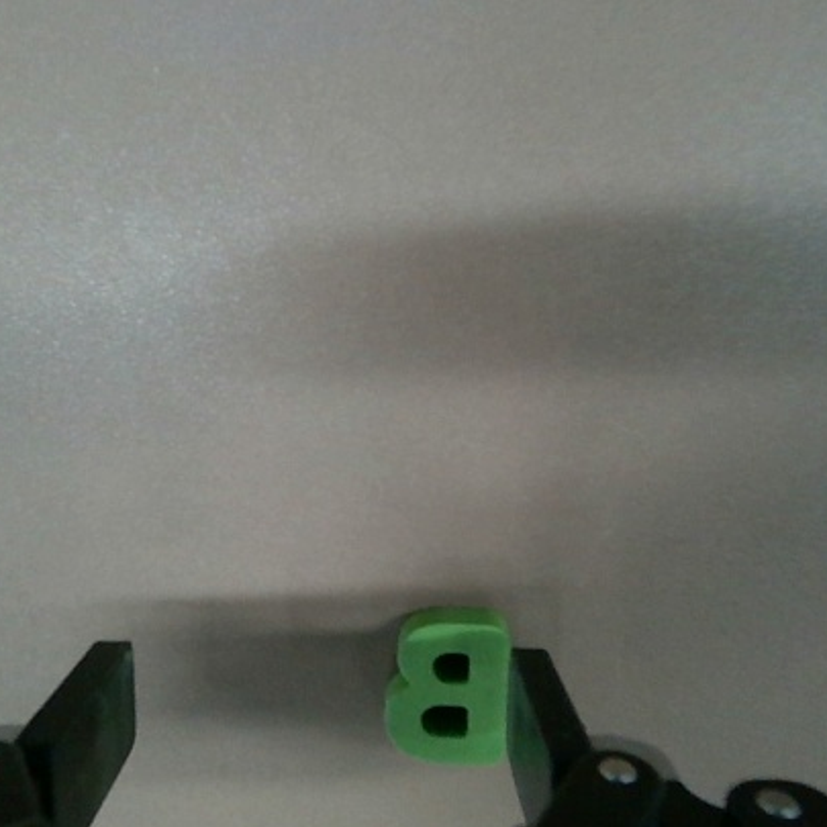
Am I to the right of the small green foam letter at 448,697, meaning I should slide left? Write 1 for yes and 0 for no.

0

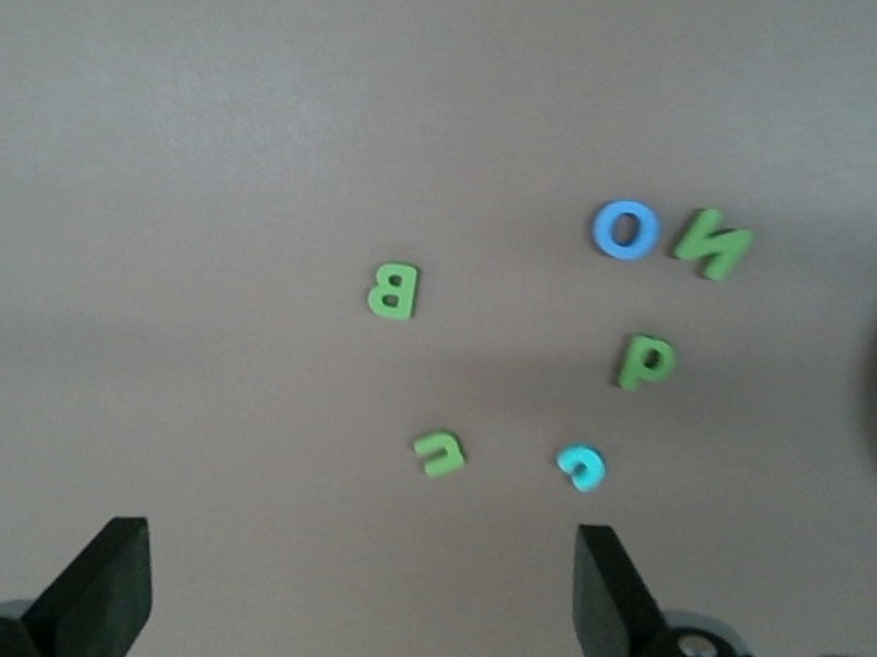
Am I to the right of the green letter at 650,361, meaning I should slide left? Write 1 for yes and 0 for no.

0

